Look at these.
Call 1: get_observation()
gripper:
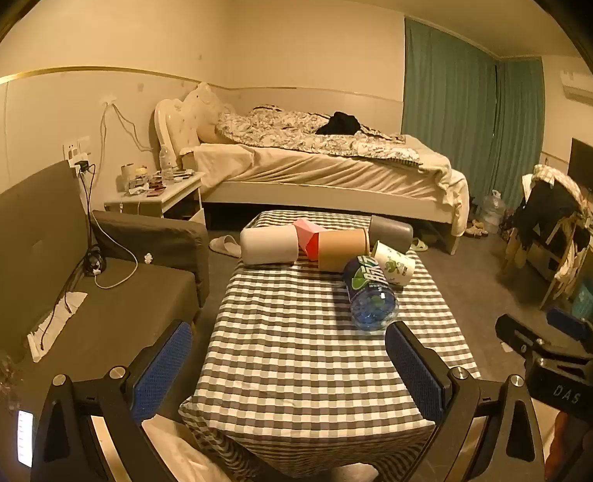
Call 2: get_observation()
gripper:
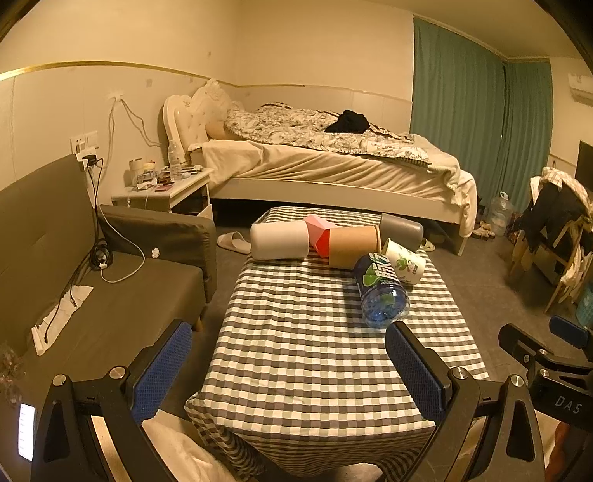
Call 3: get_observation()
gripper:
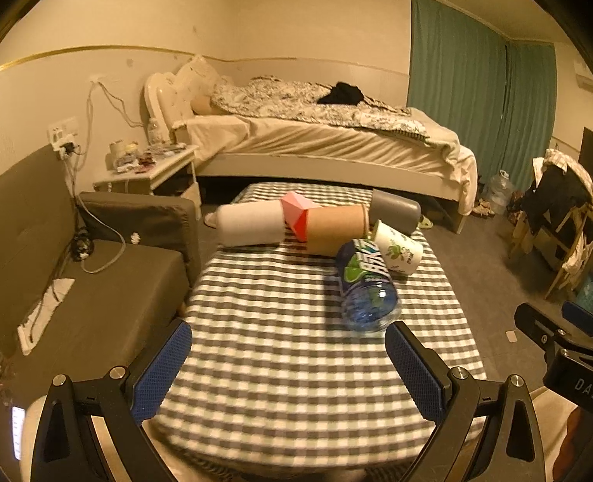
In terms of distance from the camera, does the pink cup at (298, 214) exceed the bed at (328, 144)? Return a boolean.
False
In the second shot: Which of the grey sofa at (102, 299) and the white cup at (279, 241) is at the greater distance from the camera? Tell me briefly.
Probably the grey sofa.
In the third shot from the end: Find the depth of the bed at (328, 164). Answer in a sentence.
That's 134.3 cm.
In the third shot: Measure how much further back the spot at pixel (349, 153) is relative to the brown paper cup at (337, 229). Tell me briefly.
92.9 cm, approximately.
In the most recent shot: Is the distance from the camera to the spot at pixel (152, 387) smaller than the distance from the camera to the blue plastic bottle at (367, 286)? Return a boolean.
True
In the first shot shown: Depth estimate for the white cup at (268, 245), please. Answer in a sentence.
The camera is 42.2 cm from the white cup at (268, 245).
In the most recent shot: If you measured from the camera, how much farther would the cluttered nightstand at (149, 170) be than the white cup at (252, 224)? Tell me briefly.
Around 48.7 cm, I think.
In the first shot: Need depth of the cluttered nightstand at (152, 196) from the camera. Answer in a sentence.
It's about 91.8 cm away.
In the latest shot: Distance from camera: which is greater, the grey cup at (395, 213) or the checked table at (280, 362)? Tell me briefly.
Looks like the grey cup.
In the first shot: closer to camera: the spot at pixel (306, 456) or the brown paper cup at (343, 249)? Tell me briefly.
Looks like the spot at pixel (306, 456).
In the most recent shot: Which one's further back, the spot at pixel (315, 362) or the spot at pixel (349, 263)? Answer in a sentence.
It would be the spot at pixel (349, 263).
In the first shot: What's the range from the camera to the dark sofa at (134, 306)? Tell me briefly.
Close to 56.4 cm.
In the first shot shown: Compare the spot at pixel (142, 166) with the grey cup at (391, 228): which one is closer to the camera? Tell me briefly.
The grey cup at (391, 228).
